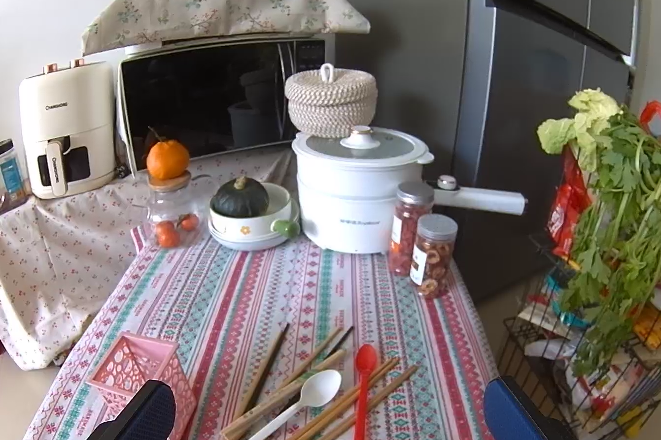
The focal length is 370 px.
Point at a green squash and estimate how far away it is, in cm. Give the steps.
Position in the image: (244, 197)
Edges: (213, 196), (268, 196)
Size in the image = 268 - 213 = 55 px
Real size: about 10.1 cm
Distance = focal length * real size / size in the image = 370 * 10.1 / 55 = 67.9 cm
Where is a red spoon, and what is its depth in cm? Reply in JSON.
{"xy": [367, 355], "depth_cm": 45.4}
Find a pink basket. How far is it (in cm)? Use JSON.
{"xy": [137, 359], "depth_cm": 36.0}
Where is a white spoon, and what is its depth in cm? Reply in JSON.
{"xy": [320, 388], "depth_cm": 41.0}
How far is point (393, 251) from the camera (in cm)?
59.3
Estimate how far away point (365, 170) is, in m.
0.539
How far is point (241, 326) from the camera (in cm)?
50.5
